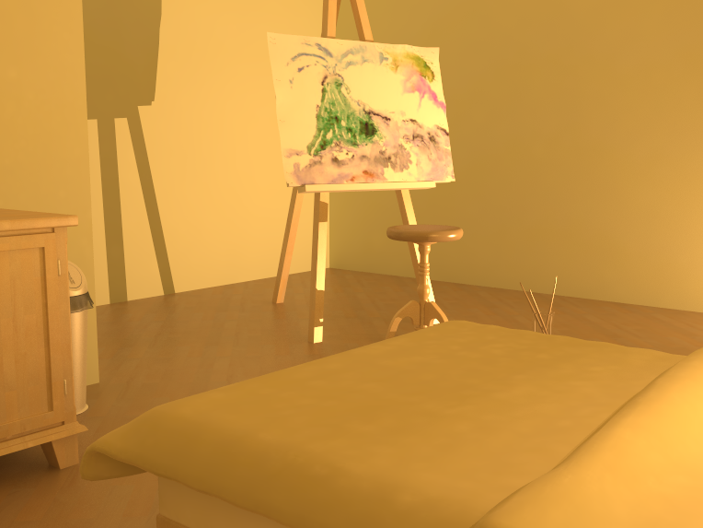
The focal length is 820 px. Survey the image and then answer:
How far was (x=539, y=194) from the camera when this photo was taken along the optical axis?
17.0ft

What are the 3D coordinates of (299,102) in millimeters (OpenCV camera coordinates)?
(-245, -757, 3845)

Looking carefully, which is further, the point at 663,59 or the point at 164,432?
the point at 663,59

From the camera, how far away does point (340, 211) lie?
6.22m

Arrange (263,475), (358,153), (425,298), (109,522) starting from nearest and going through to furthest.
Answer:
(263,475), (109,522), (425,298), (358,153)

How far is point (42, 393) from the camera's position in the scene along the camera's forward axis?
7.34 ft

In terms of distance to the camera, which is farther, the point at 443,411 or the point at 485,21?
the point at 485,21

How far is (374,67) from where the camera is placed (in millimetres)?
4128

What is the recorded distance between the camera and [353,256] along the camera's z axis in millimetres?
6188

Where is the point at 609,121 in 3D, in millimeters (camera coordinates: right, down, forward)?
(1517, -838, 4840)

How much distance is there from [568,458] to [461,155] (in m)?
4.49

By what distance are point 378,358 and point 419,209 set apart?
156 inches

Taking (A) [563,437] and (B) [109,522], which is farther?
(B) [109,522]

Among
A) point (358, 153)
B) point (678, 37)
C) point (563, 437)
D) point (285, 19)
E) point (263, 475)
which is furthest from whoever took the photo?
point (285, 19)

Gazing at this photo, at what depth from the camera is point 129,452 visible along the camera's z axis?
1.45m

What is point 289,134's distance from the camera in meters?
3.79

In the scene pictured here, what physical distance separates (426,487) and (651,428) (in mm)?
372

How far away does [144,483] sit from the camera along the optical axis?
2209 mm

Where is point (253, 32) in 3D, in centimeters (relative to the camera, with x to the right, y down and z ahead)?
(-66, -156, 552)

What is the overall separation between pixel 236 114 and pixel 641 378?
418cm

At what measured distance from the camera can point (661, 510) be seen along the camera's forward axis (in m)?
1.08

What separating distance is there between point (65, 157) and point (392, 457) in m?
2.16

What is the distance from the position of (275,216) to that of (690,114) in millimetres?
2779
